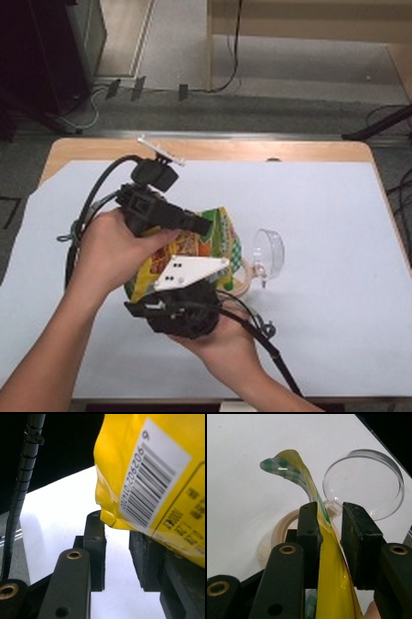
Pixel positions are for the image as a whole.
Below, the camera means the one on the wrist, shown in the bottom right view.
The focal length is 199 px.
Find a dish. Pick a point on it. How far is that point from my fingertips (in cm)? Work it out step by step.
Where the fingertips would meet: pixel (328, 527), depth ≈ 11.2 cm
Dish: pixel (364, 483), depth ≈ 19.8 cm
Ahead = object depth - fingertip depth = 19.8 - 11.2 = 8.6 cm
Right of the fingertips ≈ 4.4 cm
Down from the fingertips ≈ -4.0 cm
Straight-line distance = √(ahead² + right² + down²) = √(8.6² + 4.4² + (-4.0)²) = 10.5 cm
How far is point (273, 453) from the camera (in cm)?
33.3
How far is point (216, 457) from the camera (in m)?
0.290
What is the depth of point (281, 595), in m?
0.053
